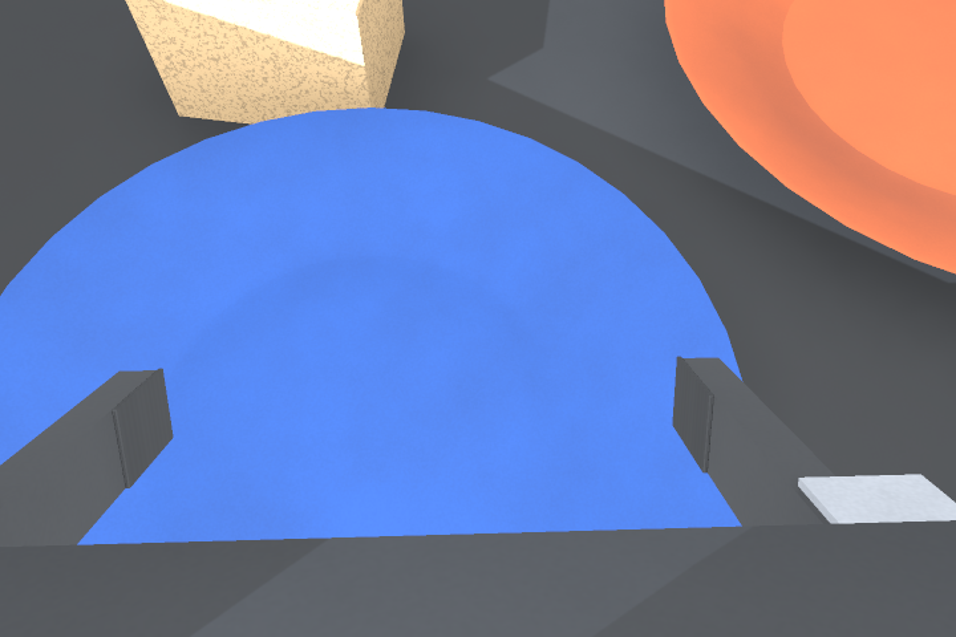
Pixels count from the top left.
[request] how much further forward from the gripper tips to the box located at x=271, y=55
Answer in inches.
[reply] 4 in
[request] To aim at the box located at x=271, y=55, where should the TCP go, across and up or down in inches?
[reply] 2 in to the left, 3 in up
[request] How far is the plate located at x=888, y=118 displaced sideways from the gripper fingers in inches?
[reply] 7 in to the right
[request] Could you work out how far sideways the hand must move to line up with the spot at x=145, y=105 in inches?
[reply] 4 in to the left
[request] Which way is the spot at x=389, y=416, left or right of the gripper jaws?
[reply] Left
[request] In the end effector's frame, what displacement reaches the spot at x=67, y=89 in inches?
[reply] 5 in to the left, 3 in up, 6 in forward
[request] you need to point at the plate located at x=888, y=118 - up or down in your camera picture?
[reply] Up
